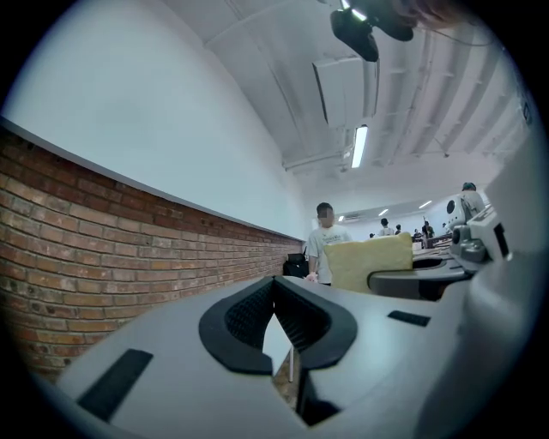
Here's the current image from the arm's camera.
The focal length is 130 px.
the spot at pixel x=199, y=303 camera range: 65 mm
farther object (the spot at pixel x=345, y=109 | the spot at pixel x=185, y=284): The spot at pixel x=345, y=109
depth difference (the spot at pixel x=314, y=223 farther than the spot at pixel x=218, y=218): 2869 mm
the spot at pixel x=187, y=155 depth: 603 mm
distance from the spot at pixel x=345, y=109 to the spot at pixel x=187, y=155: 1907 mm
